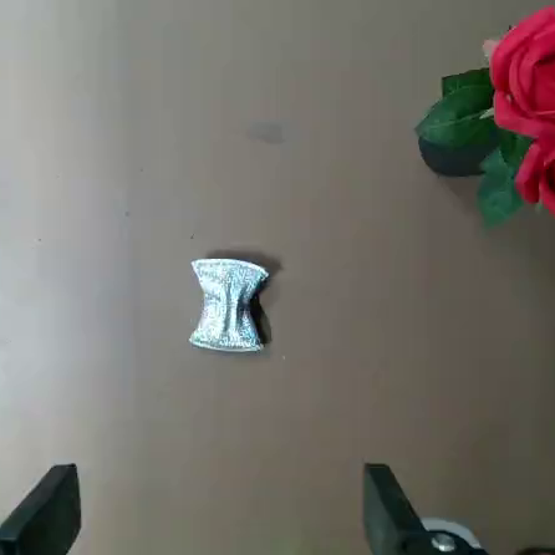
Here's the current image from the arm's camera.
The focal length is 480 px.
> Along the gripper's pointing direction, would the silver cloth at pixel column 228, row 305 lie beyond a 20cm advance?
yes
